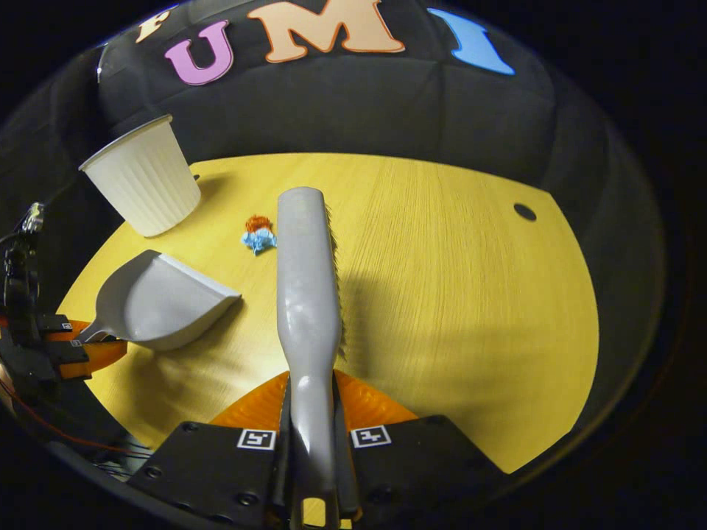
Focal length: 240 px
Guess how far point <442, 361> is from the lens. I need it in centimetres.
About 22.3 cm.

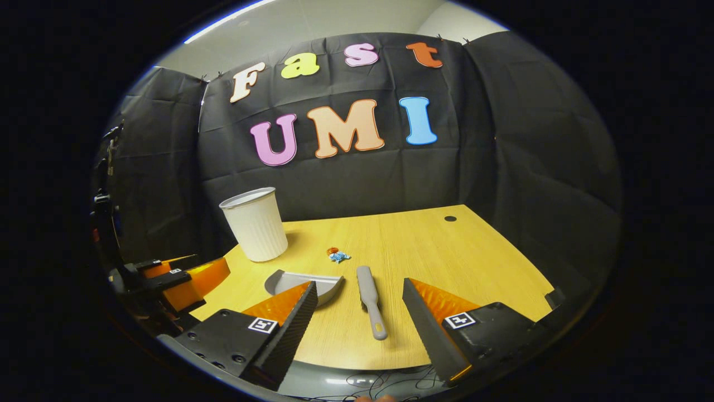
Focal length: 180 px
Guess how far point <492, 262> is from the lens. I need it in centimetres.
About 43.0 cm.

